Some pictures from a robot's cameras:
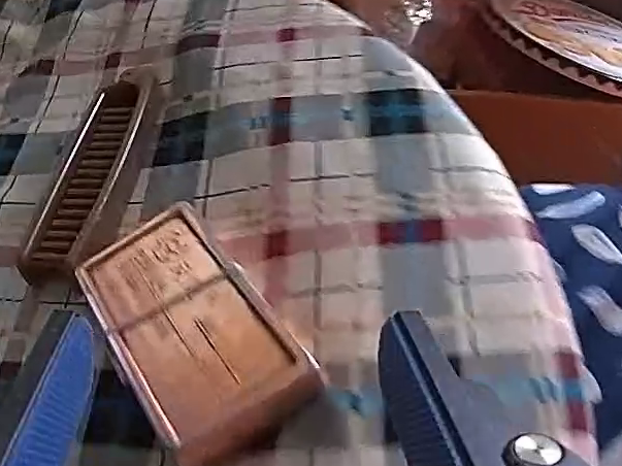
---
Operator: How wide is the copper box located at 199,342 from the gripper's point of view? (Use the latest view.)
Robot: 41 millimeters
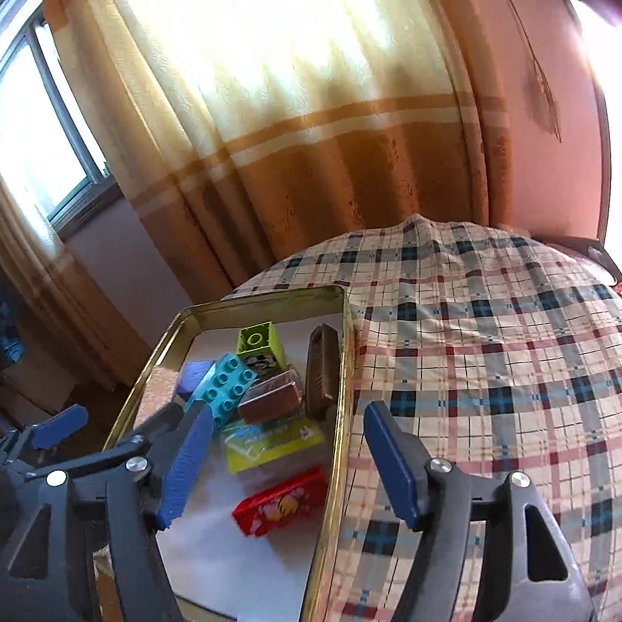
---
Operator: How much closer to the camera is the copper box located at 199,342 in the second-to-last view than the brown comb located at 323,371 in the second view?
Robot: 44 millimeters
